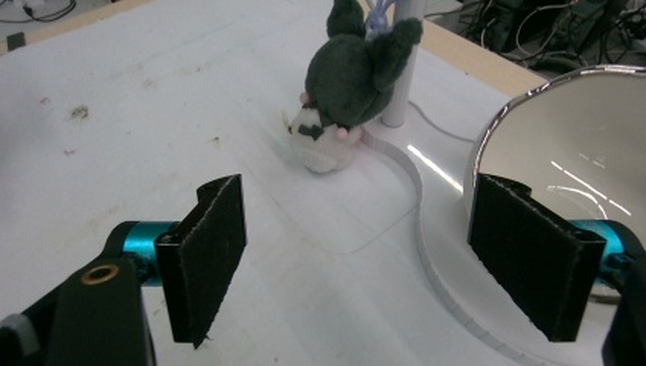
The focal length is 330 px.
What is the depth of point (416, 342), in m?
0.199
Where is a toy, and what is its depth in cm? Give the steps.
Pixel: (357, 64)
Edge pixels: (308, 67), (388, 99)
Span in the image = sqrt((388 - 308)**2 + (99 - 67)**2) = 86 px
Actual span ~ 5.9 cm
Distance = focal length * actual span / span in the image = 330 * 5.9 / 86 = 22.6 cm
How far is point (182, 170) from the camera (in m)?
0.283
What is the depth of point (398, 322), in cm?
20.6
